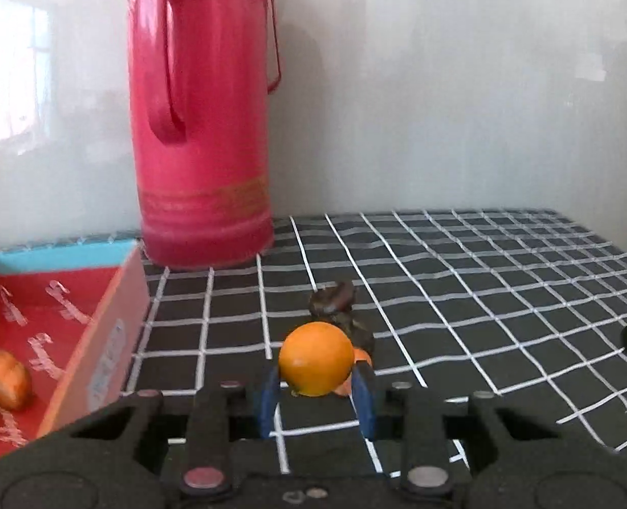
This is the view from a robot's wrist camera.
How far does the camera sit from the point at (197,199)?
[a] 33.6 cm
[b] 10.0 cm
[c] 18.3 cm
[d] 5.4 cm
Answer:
a
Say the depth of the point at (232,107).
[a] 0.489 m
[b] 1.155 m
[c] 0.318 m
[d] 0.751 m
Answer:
c
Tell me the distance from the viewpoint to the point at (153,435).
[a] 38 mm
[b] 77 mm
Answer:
b
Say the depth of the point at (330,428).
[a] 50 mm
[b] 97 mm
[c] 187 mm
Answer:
c
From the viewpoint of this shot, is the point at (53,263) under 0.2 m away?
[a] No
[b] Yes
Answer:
a
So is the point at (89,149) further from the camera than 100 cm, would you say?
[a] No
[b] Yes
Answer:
a
